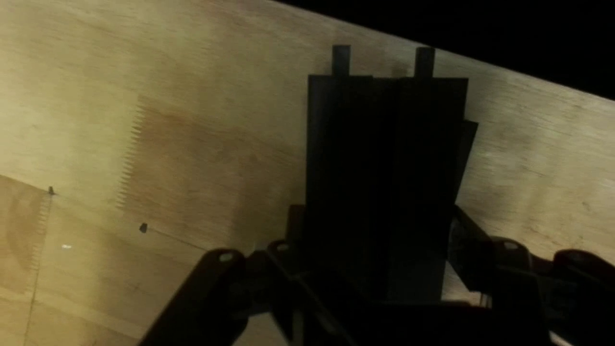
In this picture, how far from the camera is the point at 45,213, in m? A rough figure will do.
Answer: The range from the camera to the point at 45,213 is 0.23 m.
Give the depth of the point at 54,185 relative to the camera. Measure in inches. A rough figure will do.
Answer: In this image, the depth of the point at 54,185 is roughly 9 in.
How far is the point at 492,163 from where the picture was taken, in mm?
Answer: The distance from the camera to the point at 492,163 is 187 mm.
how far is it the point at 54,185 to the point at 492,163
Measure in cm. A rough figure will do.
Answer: The straight-line distance between the point at 54,185 and the point at 492,163 is 26 cm.
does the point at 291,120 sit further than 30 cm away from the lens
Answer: no
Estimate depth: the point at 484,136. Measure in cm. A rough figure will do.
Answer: In this image, the depth of the point at 484,136 is roughly 19 cm.
